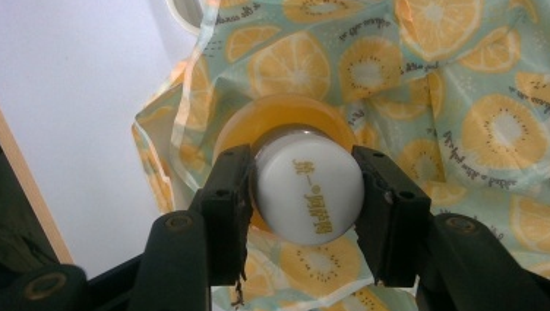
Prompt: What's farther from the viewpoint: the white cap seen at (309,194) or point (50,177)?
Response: point (50,177)

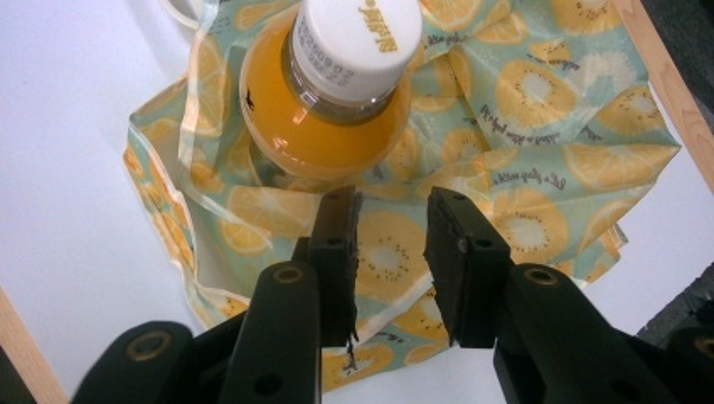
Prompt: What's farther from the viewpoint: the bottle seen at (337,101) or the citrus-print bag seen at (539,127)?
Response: the citrus-print bag

